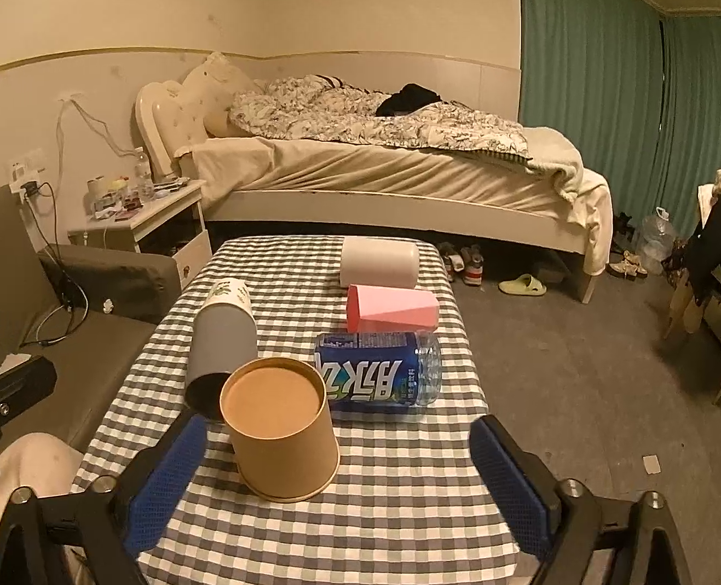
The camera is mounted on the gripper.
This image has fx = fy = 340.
depth to the point at (99, 103) (cm) = 90.4
the point at (461, 457) camera depth (cm) = 26.0
estimated 3D distance, the point at (538, 342) to the point at (461, 457) (cm) = 109.2
straight-line distance the point at (99, 103) to the point at (529, 287) (cm) = 204.1
the point at (336, 159)–the point at (410, 250) distance (cm) = 95.0
